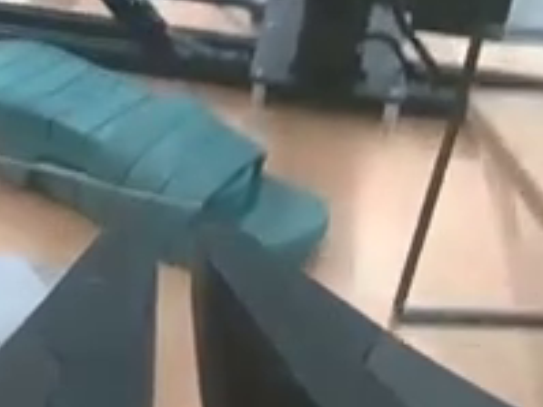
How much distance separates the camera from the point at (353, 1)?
That's 709 mm.
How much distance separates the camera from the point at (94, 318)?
That's 78 mm.
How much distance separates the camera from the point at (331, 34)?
That's 731 mm.
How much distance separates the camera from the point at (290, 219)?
That's 562 mm.
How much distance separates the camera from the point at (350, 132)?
That's 720 mm.
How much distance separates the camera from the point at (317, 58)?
That's 740 mm.
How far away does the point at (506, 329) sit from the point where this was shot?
It's about 544 mm away.
